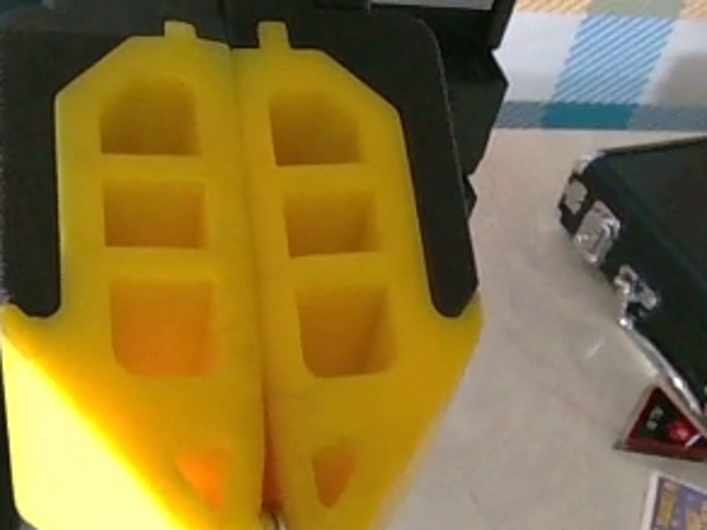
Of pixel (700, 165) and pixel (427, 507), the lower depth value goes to pixel (427, 507).
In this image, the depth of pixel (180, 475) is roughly 8.6 cm.
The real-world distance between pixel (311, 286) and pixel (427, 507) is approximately 44.8 cm.
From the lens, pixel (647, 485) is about 56.4 cm away.
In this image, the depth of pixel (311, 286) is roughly 9.8 cm.
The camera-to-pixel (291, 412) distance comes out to 9.2 cm.
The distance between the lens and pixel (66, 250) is 9.1 cm.
